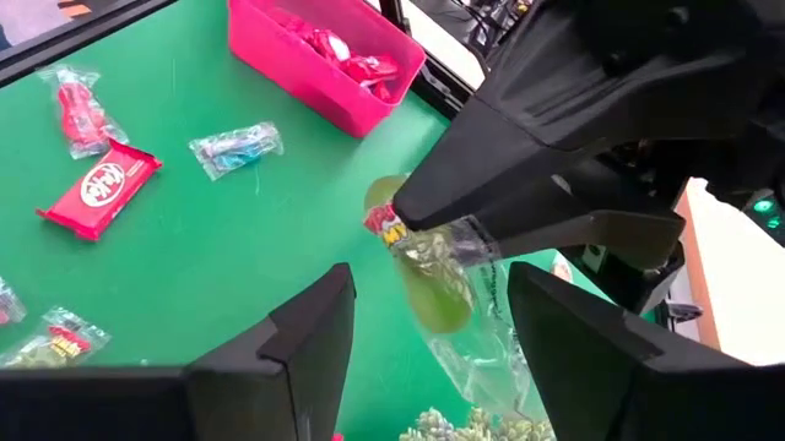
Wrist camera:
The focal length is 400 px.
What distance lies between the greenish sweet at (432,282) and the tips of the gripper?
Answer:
Distance is 1.6 cm.
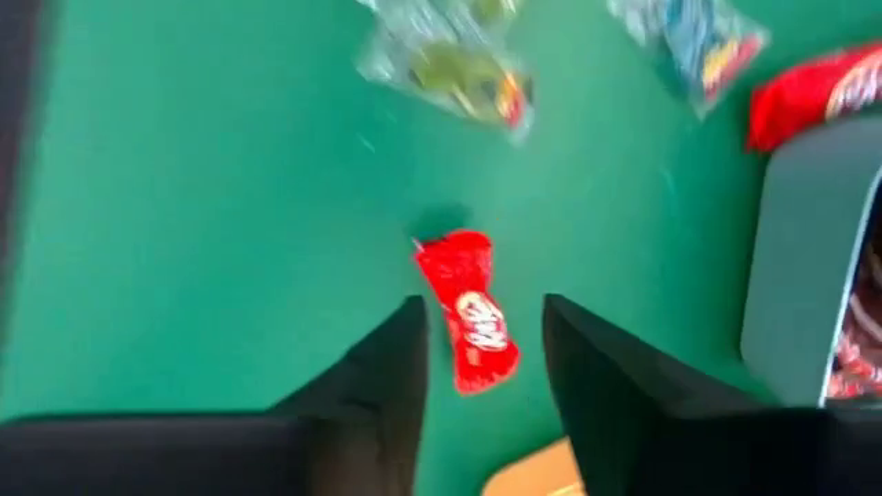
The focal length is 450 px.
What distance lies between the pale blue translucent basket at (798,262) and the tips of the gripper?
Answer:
Distance is 16.7 cm.
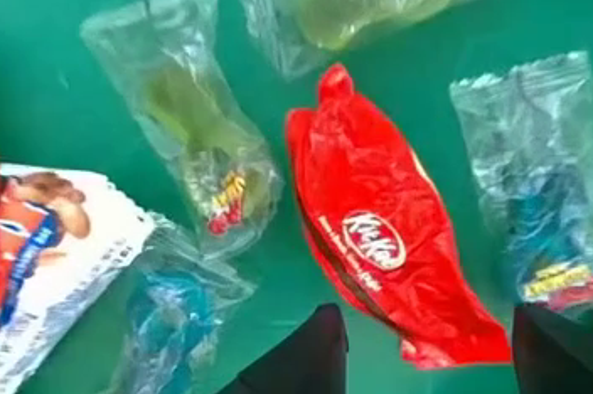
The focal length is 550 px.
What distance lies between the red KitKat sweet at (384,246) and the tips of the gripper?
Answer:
Distance is 3.9 cm.
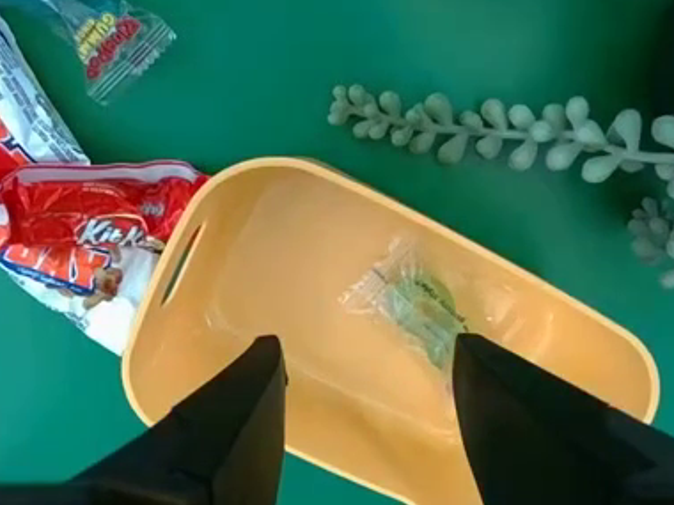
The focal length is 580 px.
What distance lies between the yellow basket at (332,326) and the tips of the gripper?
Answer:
Distance is 12.3 cm.
